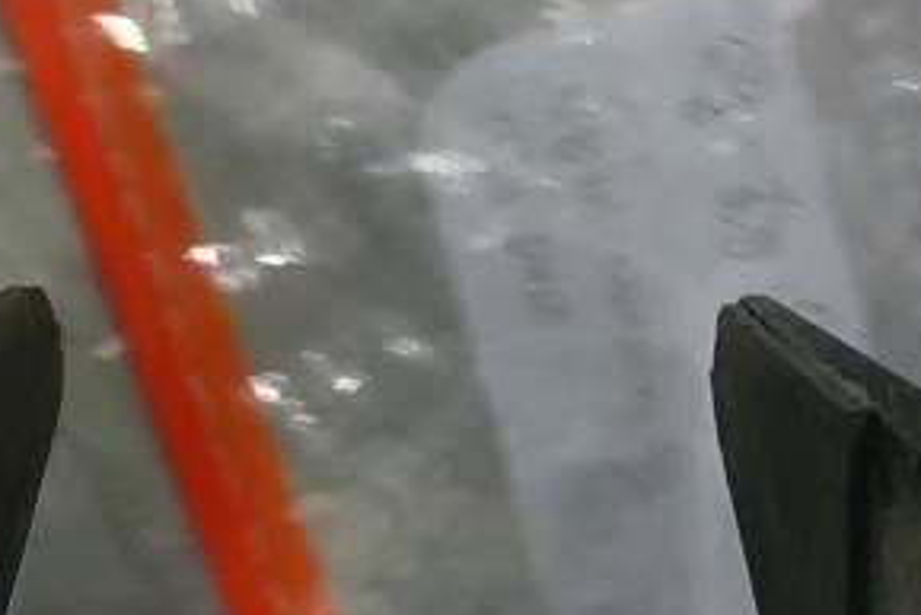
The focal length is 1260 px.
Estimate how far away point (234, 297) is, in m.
0.157
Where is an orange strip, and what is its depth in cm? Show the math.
Pixel: (269, 594)
Edges: (71, 192), (173, 156)
Size in pixels = √((173 - 71)² + (192 - 156)²) = 108 px
Physical size ≈ 1.3 cm
Depth = focal length · physical size / size in pixels = 1260 · 1.3 / 108 = 15.2 cm
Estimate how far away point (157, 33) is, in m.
0.153
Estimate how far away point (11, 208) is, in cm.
15.3
